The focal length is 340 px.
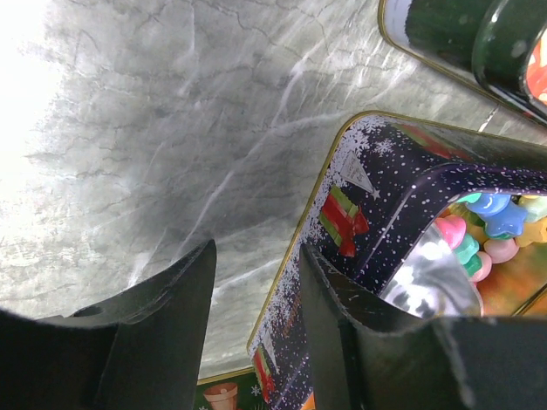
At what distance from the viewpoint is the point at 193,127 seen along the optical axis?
0.377ft

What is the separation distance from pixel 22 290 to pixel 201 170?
0.09 meters

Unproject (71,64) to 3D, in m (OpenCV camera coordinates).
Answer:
(-0.055, -0.038, 0.092)

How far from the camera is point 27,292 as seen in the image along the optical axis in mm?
131

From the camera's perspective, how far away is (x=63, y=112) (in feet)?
0.32

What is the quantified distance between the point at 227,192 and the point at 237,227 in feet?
0.07

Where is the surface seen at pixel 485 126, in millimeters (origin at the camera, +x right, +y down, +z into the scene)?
(105, -39, 168)

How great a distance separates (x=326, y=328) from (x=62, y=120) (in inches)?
3.70

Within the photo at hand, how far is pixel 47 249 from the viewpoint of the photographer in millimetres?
123

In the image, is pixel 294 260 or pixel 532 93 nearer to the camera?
pixel 532 93

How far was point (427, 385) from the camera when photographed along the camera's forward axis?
1.46 inches

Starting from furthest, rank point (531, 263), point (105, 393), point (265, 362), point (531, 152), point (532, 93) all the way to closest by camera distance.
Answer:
point (531, 263) → point (265, 362) → point (531, 152) → point (532, 93) → point (105, 393)

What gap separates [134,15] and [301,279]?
105mm

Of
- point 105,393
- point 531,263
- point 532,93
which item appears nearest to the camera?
point 105,393

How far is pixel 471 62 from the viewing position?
8.7 centimetres

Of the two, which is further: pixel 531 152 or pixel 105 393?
pixel 531 152

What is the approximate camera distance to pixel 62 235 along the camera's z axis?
122 millimetres

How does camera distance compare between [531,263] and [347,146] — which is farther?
[531,263]

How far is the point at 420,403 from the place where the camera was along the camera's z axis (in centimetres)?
3.9

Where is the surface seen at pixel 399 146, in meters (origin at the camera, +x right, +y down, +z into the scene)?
(0.043, -0.020, 0.117)

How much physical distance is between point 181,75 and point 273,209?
0.07m

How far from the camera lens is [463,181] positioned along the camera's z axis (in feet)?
0.34

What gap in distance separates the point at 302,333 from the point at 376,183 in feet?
0.26
